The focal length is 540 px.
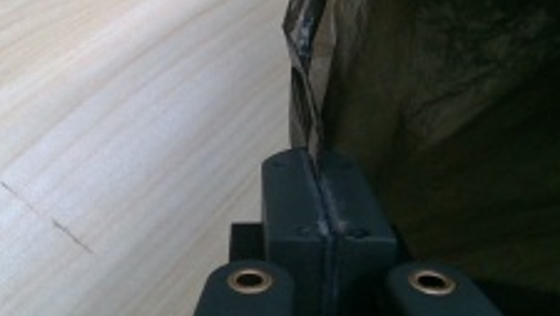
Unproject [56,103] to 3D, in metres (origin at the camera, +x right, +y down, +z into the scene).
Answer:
(-0.096, -0.023, 0.228)

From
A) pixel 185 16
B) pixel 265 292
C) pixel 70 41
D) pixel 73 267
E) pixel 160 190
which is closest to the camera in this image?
pixel 265 292

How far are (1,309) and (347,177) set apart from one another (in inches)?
5.50

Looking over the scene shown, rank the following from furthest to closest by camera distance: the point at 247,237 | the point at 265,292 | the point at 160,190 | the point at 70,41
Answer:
the point at 70,41, the point at 160,190, the point at 247,237, the point at 265,292

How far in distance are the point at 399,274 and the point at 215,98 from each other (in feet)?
0.62

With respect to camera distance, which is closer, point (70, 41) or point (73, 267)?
point (73, 267)

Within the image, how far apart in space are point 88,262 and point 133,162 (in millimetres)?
46

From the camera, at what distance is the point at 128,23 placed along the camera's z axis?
0.862 ft

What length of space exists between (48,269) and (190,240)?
0.05 m

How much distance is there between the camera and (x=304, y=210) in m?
0.09

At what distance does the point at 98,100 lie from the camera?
23.4 cm

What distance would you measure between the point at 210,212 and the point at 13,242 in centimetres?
7.4

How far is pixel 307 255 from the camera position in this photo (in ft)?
0.27

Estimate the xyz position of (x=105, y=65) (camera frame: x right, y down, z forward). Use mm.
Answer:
(-80, -42, 245)

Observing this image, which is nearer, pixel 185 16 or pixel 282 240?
pixel 282 240

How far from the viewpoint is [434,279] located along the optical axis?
7.4cm

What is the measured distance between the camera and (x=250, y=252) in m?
0.09

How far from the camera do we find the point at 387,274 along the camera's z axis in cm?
7.5

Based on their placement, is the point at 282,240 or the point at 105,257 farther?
the point at 105,257

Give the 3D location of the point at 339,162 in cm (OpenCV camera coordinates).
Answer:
(1.2, 0.1, 11.2)

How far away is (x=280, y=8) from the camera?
0.30 meters

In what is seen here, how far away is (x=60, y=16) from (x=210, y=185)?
114 mm

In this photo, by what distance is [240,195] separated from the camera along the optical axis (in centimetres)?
22.6
